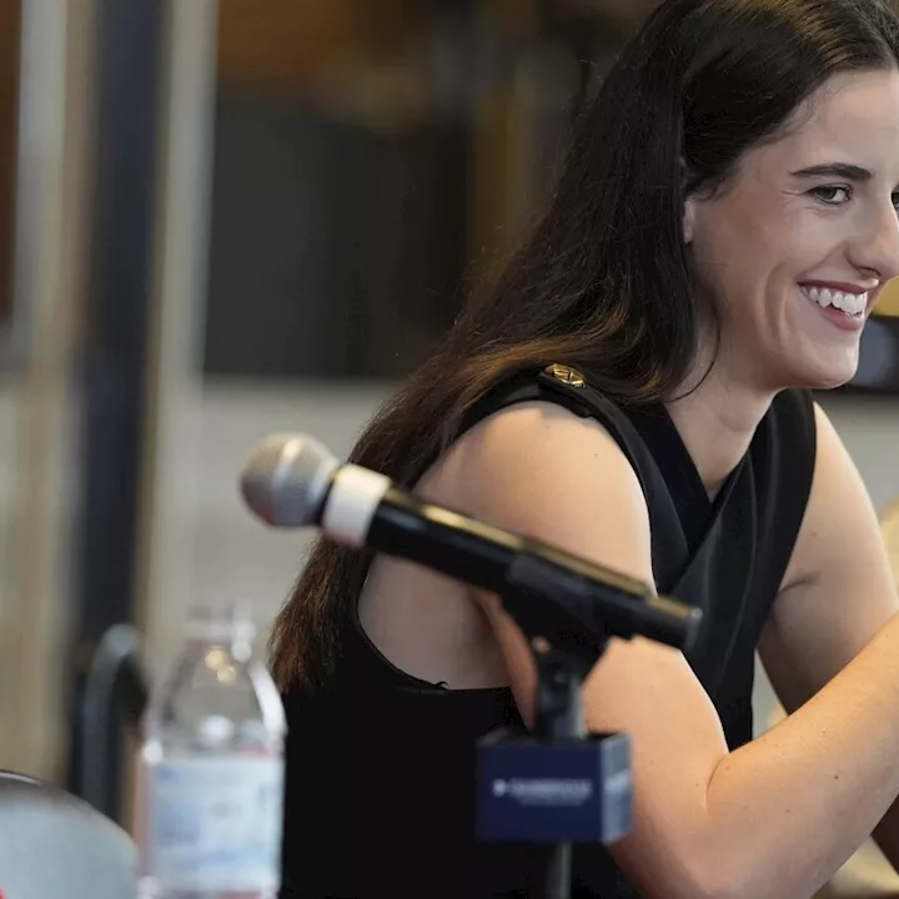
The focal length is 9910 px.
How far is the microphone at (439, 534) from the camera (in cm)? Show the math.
Edges: (250, 456), (685, 647)
Physical size across the line of sight ≈ 25.5 cm
Apparent size = sqrt((685 - 250)^2 + (647 - 456)^2) = 475 px
Distance = focal length * physical size / apparent size = 9910 * 25.5 / 475 = 532.0 cm
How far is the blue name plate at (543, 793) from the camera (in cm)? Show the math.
Edges: (475, 787), (631, 787)
Physical size across the line of sight ≈ 8.4 cm
Apparent size = 631 - 475 = 156 px
Distance = focal length * physical size / apparent size = 9910 * 8.4 / 156 = 533.6 cm
